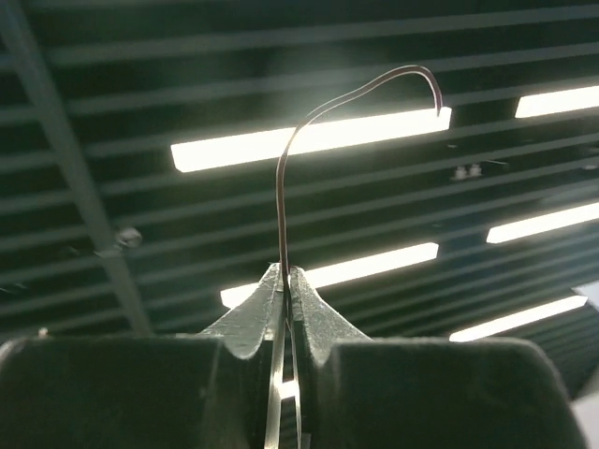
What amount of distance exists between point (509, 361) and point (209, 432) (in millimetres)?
27

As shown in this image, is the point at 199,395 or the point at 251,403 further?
the point at 251,403

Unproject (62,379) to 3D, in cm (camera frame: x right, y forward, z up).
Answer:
(-2.0, 3.1, -1.3)

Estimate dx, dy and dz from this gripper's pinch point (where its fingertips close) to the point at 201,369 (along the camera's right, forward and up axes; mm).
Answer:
(-7, -117, 6)

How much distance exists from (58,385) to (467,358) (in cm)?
3.6

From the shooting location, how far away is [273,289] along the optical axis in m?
0.11

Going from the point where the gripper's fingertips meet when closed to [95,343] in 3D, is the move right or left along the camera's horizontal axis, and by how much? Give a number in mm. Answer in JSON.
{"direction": "left", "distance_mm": 17}

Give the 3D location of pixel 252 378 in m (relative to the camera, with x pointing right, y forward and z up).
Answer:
(-0.005, 0.049, -0.020)

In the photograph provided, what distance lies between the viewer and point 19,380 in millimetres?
31

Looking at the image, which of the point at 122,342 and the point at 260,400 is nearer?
the point at 122,342

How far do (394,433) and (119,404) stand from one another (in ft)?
0.07

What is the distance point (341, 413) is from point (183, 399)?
0.045 ft

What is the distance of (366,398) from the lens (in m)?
0.03

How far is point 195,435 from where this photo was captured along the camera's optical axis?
0.03m

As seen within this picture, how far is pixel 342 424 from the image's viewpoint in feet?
0.11

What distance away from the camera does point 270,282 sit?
0.12 m

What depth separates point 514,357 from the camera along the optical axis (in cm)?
3.3

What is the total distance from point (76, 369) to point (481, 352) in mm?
36

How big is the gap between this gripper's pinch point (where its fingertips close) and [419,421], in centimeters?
12.0

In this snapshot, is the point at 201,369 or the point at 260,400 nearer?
the point at 201,369

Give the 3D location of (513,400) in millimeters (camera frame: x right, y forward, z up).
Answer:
(19, 30, -15)

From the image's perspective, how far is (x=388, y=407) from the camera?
0.03 meters

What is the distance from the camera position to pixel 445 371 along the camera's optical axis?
3.2 centimetres
